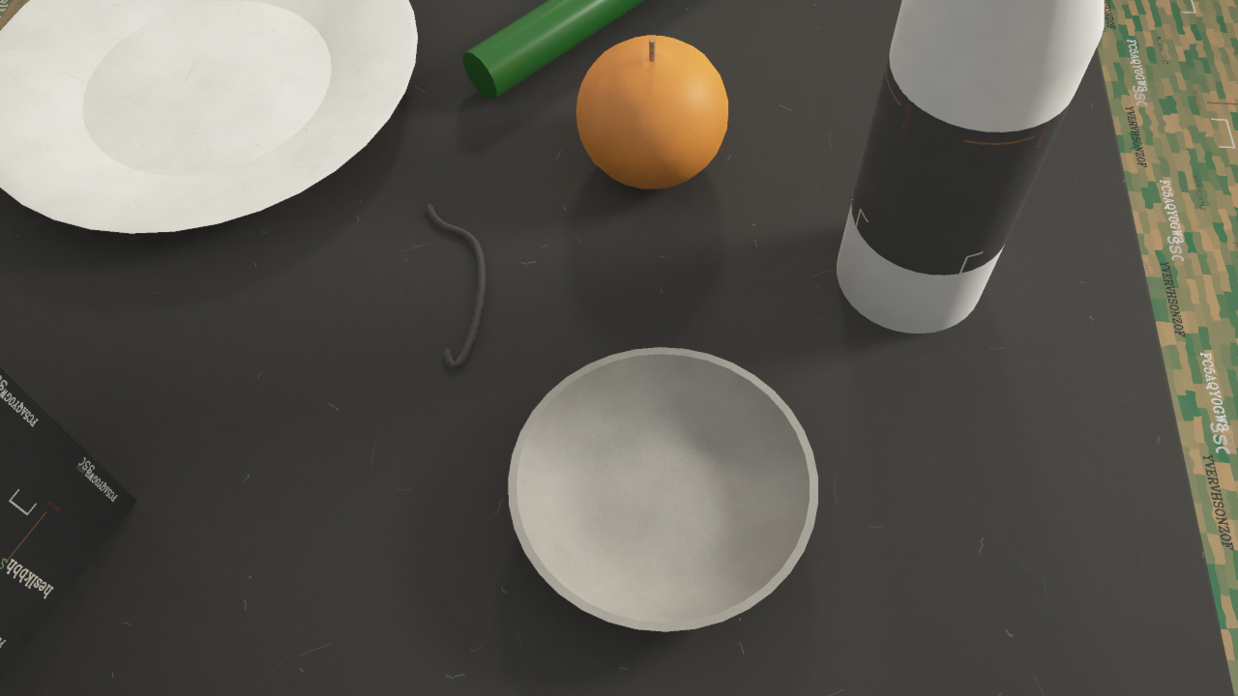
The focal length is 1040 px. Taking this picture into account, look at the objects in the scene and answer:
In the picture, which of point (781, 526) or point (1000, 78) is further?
point (781, 526)

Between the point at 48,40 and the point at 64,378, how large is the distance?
0.193 m

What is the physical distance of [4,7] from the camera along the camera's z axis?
1.877m

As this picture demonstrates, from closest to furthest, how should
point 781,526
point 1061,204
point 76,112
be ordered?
point 781,526
point 1061,204
point 76,112

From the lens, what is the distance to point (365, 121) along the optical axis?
0.470 meters

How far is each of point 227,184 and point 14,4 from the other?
1.776 m

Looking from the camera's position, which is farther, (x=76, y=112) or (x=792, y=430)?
(x=76, y=112)

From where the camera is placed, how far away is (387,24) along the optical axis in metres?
0.506

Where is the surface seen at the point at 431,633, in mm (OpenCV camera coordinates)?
(-65, 99, 361)

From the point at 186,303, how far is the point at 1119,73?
1682 millimetres

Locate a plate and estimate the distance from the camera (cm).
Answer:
(191, 103), 49.6 cm

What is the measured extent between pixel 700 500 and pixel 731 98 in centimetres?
20.9

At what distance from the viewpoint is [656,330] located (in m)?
0.426

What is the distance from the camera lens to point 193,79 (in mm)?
504

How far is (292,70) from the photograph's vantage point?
19.93 inches

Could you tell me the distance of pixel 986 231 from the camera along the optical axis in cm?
36.8

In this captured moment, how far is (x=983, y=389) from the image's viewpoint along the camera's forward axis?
407 mm

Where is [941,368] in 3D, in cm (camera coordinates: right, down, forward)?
(12.7, 0.8, 41.3)
